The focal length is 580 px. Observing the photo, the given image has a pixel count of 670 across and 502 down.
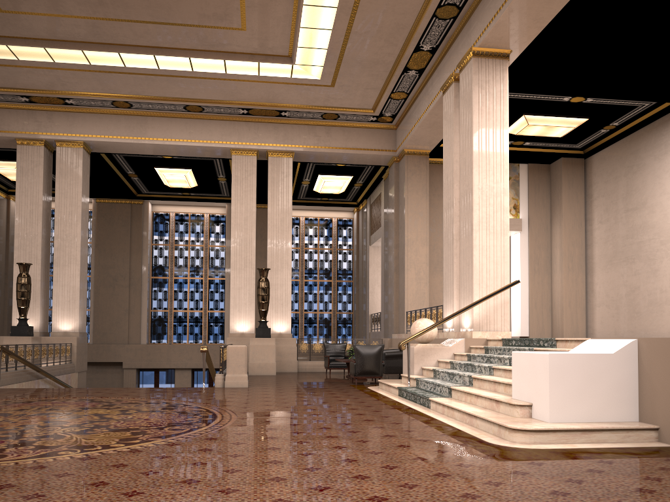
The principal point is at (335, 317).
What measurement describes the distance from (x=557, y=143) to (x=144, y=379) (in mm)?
16837

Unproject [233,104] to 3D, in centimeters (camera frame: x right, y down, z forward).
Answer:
(-274, -572, 1553)

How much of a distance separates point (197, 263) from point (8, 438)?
18552 mm

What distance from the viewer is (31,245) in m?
15.7

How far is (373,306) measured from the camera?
21.7 metres

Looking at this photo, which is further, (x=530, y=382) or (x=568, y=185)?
(x=568, y=185)

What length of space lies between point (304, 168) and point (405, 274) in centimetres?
539

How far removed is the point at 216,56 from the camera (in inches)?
516

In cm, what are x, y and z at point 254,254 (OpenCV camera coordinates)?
(-229, -179, 1645)

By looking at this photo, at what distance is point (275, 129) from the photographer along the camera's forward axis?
1650 cm

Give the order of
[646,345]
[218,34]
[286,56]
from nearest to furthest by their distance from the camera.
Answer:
[646,345]
[218,34]
[286,56]

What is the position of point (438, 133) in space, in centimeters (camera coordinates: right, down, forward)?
(272, -482, 1513)

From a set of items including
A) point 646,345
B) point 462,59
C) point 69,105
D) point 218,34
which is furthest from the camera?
point 69,105

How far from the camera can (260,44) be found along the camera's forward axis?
1271cm

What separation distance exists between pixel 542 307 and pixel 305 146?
857cm

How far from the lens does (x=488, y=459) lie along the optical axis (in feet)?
14.8

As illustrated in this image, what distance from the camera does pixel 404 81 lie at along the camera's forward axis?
14041mm

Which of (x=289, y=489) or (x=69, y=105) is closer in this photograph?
(x=289, y=489)

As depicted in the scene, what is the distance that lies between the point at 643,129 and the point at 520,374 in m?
11.6

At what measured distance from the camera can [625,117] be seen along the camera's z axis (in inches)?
565

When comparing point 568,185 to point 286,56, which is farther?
point 568,185

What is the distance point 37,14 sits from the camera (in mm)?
11585

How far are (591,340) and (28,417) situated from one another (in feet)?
21.4
